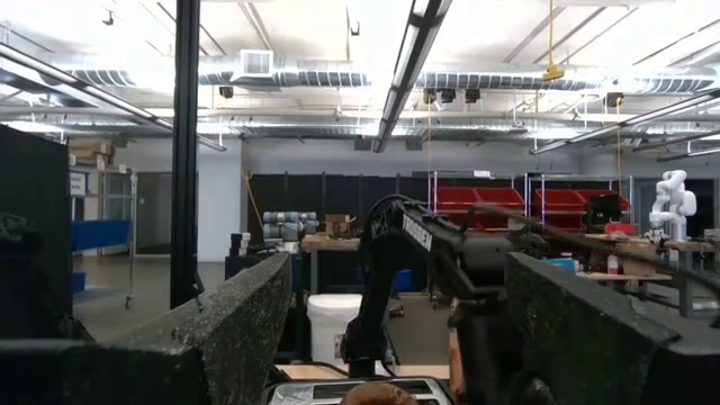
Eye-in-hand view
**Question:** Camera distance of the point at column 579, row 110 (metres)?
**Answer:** Around 4.355 m.

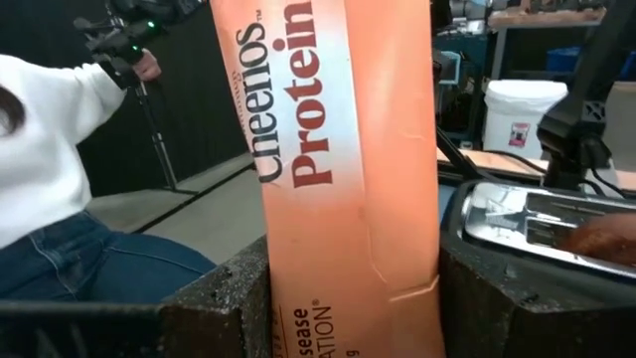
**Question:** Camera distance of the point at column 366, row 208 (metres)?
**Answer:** Around 0.075 m.

